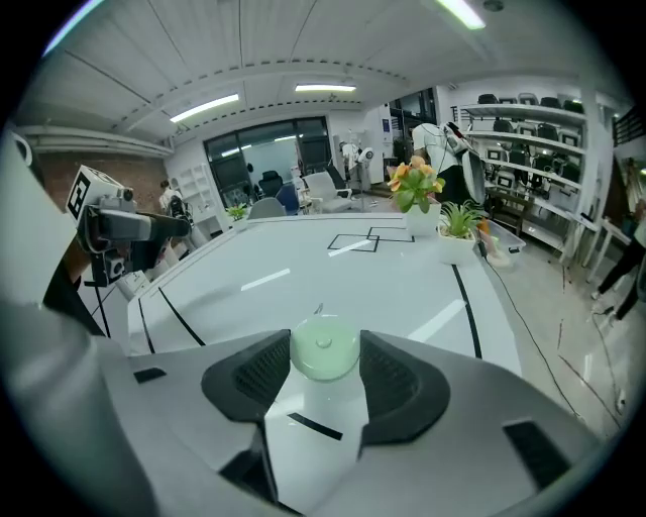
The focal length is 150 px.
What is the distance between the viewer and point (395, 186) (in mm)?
264

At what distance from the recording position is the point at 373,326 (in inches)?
6.01

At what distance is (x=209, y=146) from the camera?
306.5 cm

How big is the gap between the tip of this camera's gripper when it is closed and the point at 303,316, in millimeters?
81

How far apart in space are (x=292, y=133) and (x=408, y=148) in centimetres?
416.0

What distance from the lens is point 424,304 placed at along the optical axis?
159mm

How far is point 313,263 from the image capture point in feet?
0.918

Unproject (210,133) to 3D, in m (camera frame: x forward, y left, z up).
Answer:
(2.836, 3.088, 3.351)

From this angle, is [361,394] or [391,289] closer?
[361,394]

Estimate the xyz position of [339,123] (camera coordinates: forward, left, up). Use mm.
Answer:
(3714, -450, 4052)

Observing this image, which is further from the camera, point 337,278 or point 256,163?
point 256,163

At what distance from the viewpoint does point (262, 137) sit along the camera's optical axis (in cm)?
353.8

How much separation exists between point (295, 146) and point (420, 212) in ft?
16.569

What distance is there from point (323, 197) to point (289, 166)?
2796 mm

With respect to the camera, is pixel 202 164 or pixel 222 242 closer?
pixel 222 242

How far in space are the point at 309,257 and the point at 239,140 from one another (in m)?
5.080

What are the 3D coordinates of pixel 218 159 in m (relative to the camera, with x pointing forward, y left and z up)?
(3.312, 2.978, 2.769)

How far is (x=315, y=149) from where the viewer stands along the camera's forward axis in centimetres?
416.0

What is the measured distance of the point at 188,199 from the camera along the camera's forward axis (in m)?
2.989

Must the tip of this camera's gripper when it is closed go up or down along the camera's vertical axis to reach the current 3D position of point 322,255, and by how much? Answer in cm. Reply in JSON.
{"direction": "up", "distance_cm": 5.6}

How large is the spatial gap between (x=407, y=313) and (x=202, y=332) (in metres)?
0.280

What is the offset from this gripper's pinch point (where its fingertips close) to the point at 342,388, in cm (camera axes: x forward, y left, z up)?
(0.0, -2.2, -5.9)

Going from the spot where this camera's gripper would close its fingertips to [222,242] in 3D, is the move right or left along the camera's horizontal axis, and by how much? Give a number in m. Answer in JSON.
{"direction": "left", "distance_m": 0.365}

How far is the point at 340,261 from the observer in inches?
10.58

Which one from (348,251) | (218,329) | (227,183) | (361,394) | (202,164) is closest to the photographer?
(361,394)

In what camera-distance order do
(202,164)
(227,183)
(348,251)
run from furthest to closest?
(227,183)
(202,164)
(348,251)

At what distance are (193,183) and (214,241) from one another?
4.182m
